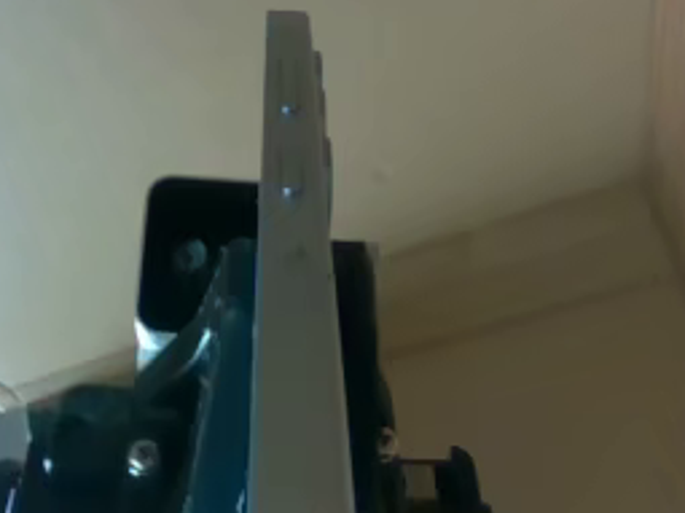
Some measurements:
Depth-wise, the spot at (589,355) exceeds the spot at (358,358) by 0.741 m.
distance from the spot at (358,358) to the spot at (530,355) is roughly 0.777 m
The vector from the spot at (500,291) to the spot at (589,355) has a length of 0.106 m.
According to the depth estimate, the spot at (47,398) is 0.937 m from the camera.
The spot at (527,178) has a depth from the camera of 0.860 m.
